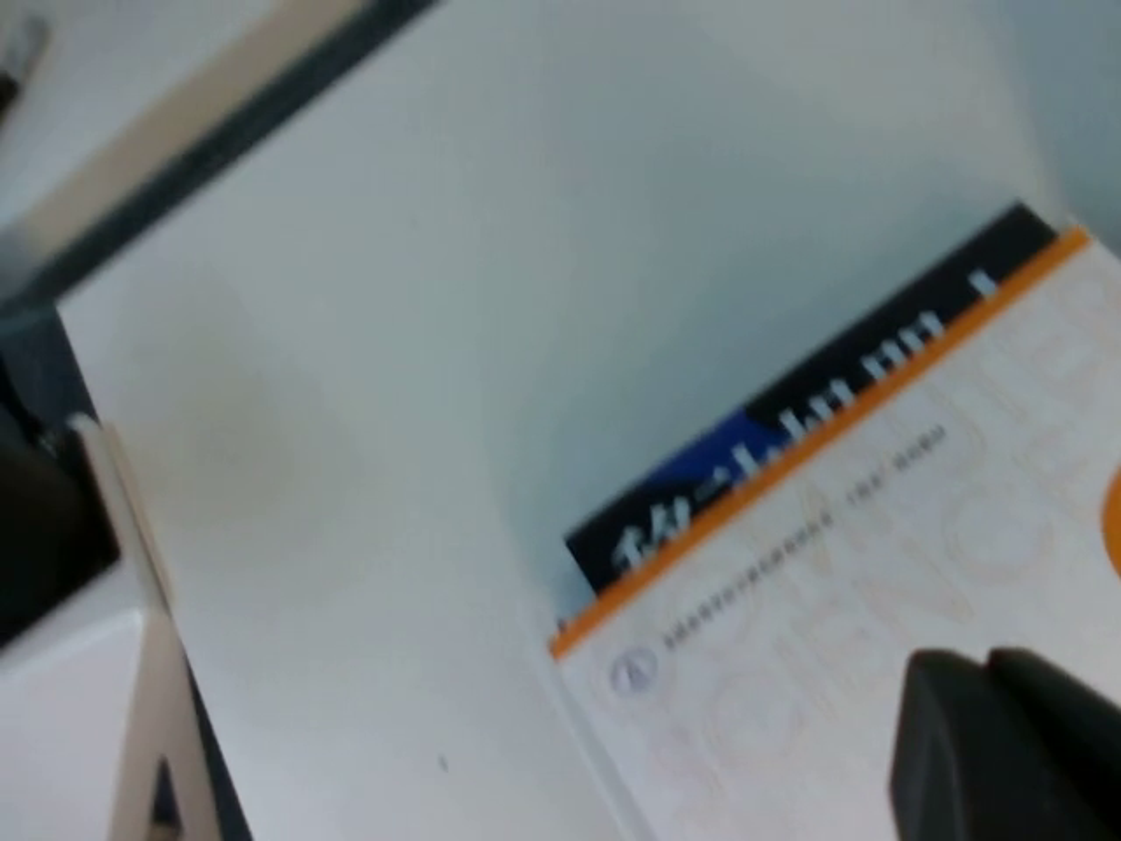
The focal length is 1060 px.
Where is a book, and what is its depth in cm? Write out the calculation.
Position in the image: (655, 508)
Endpoints: (580, 567), (1043, 222)
Size in the image = sqrt((1043 - 580)^2 + (567 - 222)^2) = 577 px
Physical size ≈ 17.2 cm
Distance = focal length * physical size / size in the image = 1060 * 17.2 / 577 = 31.6 cm
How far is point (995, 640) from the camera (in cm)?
26.8
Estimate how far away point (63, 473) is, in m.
0.48
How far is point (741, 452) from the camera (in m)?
0.33
